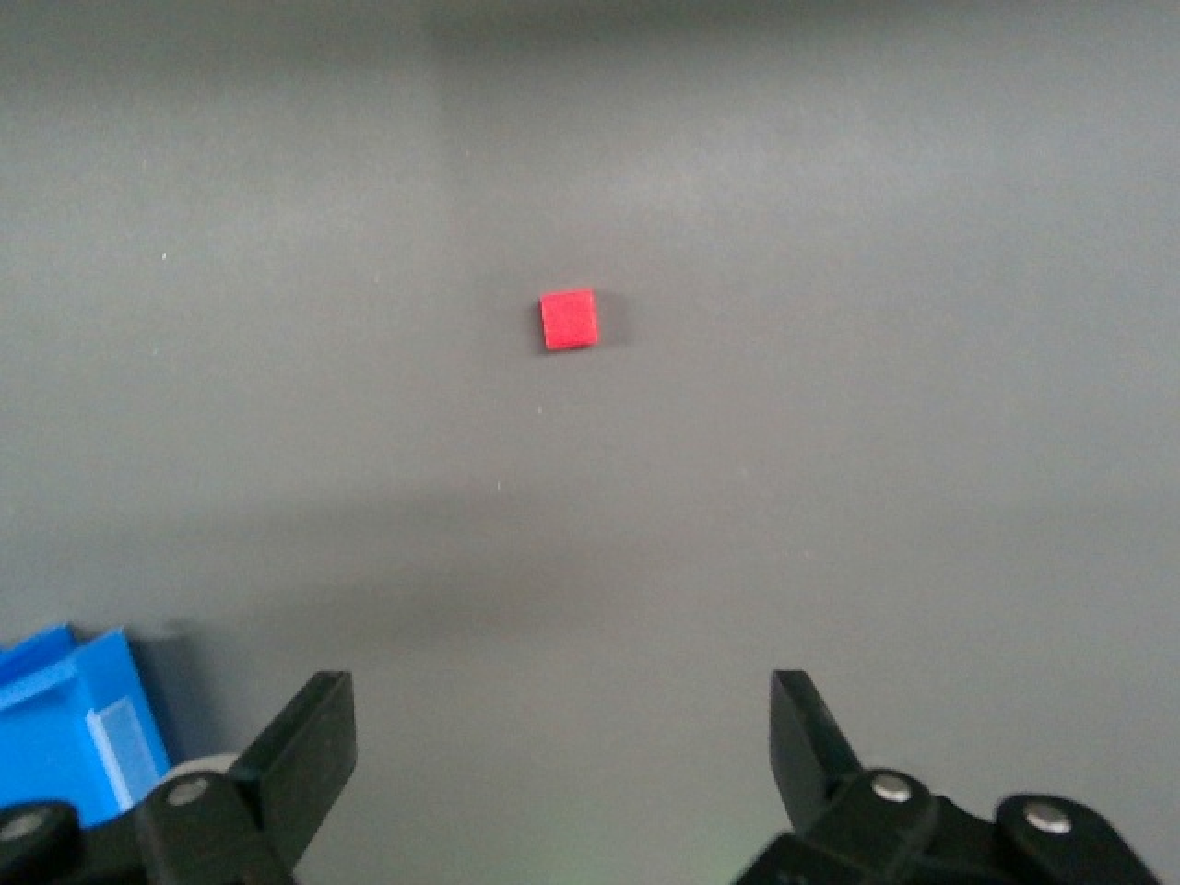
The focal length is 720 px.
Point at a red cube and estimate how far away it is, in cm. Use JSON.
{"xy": [566, 312], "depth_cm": 50.5}
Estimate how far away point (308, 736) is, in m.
0.13
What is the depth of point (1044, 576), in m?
0.57
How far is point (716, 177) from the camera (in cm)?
50.1
